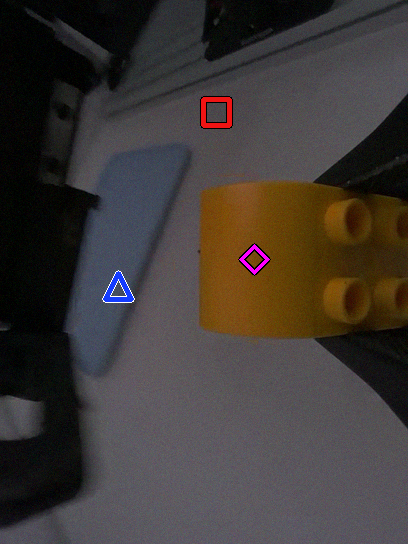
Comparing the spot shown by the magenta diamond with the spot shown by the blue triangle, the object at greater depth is the spot shown by the blue triangle.
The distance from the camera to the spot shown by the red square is 0.498 m.
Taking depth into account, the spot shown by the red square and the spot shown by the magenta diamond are 0.485 m apart.
